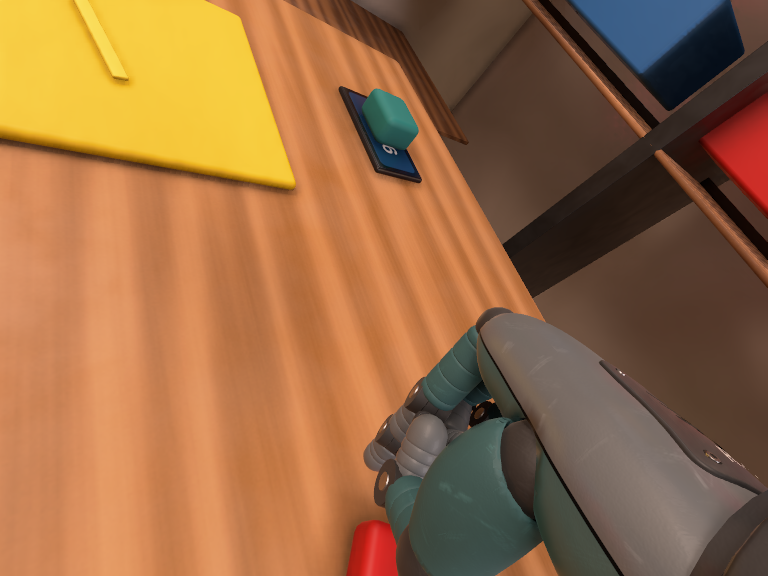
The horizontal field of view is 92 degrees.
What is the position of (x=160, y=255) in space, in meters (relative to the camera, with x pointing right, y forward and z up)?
(-0.131, 0.219, 0.019)

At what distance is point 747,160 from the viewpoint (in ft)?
1.876

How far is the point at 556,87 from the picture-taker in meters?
1.323

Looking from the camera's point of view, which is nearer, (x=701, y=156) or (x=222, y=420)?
(x=222, y=420)

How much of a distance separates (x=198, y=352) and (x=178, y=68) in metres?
0.239

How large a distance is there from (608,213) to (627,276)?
0.507 metres

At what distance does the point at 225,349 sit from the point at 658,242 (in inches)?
50.27

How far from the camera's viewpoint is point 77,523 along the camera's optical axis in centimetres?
14.4

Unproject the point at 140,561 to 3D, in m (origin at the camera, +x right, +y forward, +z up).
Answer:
(-0.097, 0.148, -0.108)

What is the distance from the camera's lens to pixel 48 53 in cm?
23.6

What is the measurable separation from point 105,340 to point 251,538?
11.7cm

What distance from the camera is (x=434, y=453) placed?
0.139 metres

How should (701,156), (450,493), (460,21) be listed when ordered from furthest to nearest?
(460,21) → (701,156) → (450,493)

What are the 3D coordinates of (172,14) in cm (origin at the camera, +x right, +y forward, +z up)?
(-18.7, 33.1, 24.2)

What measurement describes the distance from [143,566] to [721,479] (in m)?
0.191

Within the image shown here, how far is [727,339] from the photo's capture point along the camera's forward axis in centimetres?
99.1

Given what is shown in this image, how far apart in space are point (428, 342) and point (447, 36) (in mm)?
1420

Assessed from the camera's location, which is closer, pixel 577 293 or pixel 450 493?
pixel 450 493

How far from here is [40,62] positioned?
0.229m

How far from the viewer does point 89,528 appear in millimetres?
145

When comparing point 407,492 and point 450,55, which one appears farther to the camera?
point 450,55

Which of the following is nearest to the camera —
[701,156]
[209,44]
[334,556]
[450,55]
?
[334,556]

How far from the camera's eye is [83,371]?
170mm
